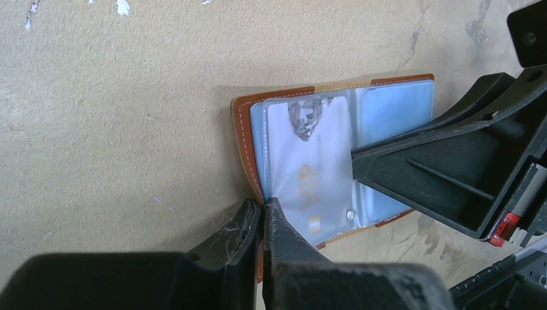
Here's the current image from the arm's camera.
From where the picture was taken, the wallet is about 147 millimeters away.
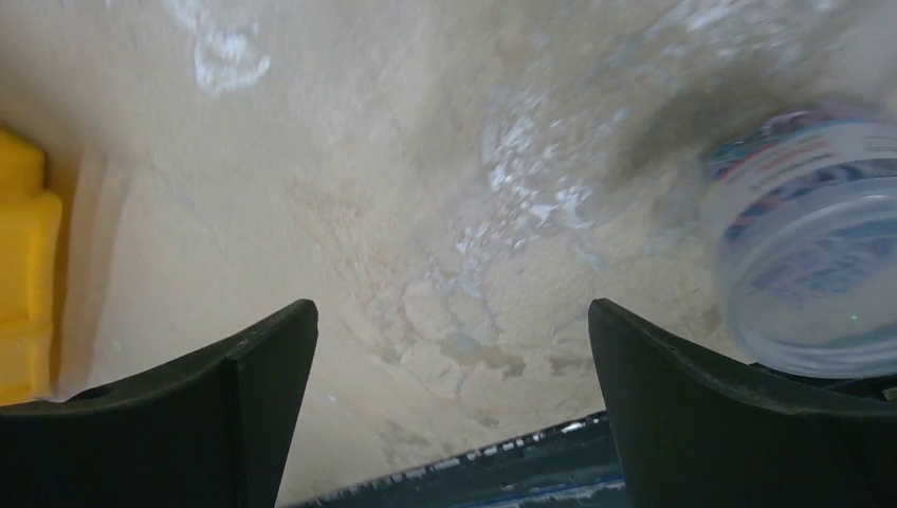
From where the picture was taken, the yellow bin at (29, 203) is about 190 millimeters away.
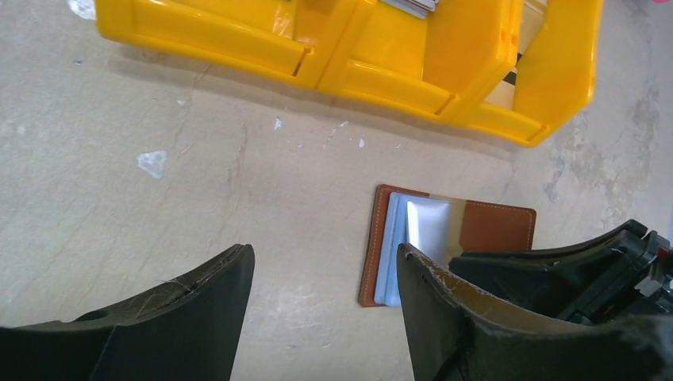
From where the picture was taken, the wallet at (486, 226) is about 302 millimeters away.
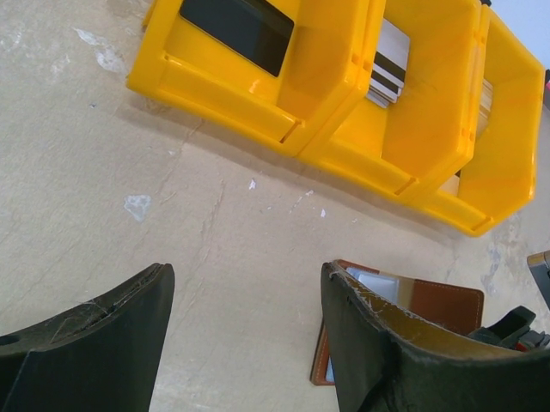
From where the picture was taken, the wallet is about 334 millimeters away.
